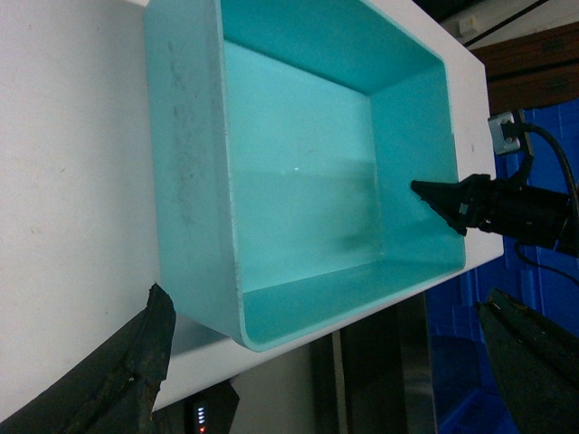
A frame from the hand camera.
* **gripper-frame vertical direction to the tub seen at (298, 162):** Down.
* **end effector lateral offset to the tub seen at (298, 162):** Left: 0.006 meters.
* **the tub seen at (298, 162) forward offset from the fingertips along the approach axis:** 0.269 meters.
